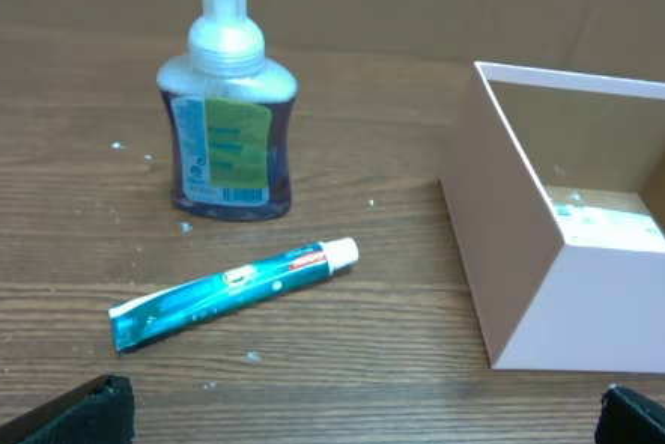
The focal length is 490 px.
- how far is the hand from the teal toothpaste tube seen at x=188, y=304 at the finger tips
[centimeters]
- Approx. 19.9 cm.
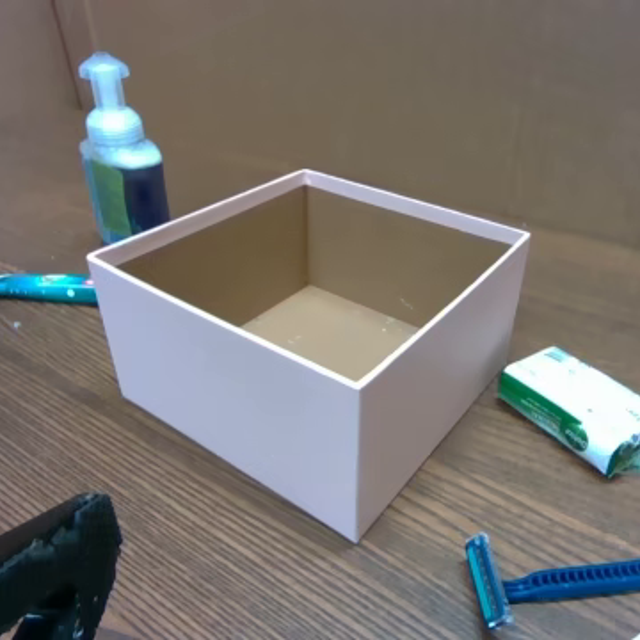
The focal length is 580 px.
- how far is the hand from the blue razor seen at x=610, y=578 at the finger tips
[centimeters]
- Approx. 22.3 cm.
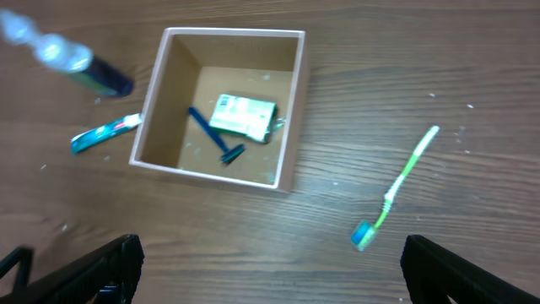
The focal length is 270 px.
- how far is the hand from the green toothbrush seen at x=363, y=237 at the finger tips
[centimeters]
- Approx. 28.9 cm.
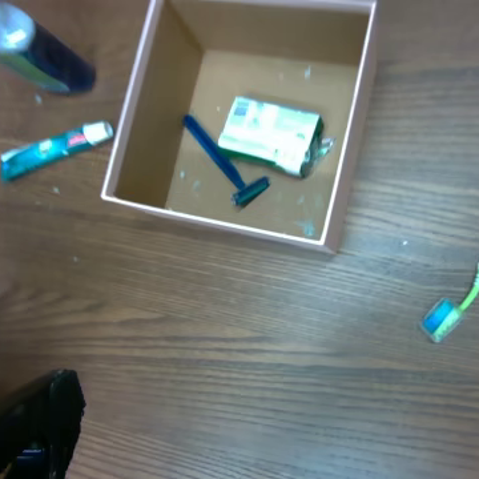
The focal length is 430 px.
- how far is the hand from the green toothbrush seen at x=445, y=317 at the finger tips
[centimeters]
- Approx. 31.5 cm.
